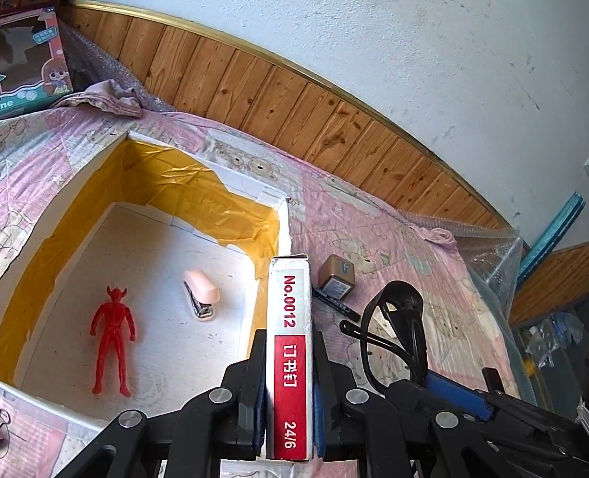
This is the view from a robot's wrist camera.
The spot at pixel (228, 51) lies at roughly 56.1 centimetres from the camera.
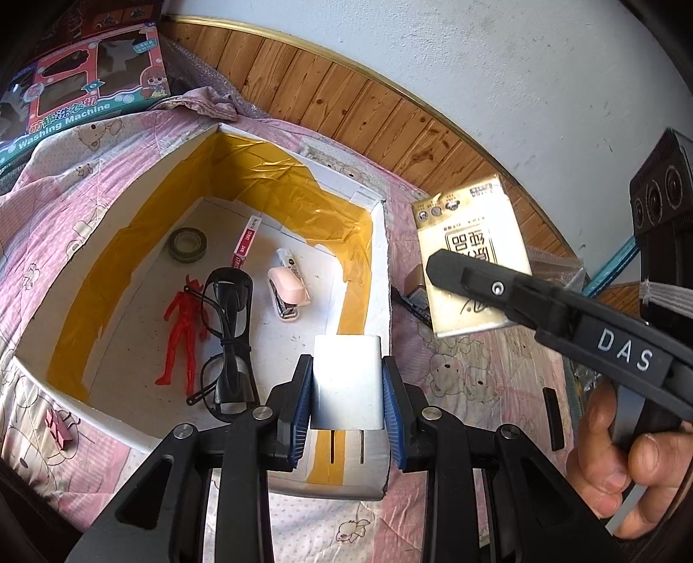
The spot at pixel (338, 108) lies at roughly 53.2 centimetres from the camera.
